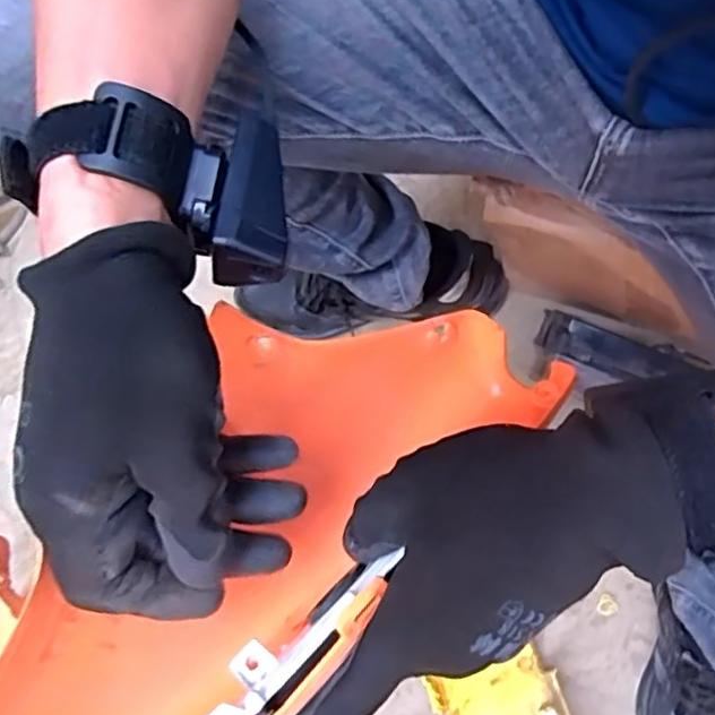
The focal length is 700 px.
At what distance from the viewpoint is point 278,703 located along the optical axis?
0.245 meters

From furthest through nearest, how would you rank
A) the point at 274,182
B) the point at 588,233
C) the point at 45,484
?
1. the point at 588,233
2. the point at 274,182
3. the point at 45,484

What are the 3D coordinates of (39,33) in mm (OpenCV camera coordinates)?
(-116, -122, 281)

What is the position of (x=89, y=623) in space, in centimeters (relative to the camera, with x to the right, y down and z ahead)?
(-11.0, 11.2, 31.9)

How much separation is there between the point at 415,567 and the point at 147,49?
0.220 meters

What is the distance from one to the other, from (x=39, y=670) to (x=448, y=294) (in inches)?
17.34

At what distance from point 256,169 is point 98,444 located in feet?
0.421

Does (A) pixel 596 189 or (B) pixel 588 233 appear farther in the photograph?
(B) pixel 588 233

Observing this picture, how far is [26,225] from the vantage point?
33.94 inches

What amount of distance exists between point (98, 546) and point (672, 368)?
52.7 centimetres

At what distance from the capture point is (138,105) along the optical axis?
0.269 meters

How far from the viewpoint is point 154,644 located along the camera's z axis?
0.334 meters

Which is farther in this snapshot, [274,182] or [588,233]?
[588,233]

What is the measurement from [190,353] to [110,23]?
0.130m

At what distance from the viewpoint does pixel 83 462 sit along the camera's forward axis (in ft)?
0.821

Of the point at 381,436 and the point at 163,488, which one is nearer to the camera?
the point at 163,488

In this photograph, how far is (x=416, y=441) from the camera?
0.380 m

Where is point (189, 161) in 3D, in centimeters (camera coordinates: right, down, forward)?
(-6.5, -8.0, 29.5)

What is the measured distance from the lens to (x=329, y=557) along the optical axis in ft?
1.185

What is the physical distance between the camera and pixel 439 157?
44.3 cm

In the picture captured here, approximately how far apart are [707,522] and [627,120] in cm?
21.3

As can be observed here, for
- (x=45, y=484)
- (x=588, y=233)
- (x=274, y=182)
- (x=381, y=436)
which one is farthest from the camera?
(x=588, y=233)

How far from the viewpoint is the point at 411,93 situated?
0.406 metres
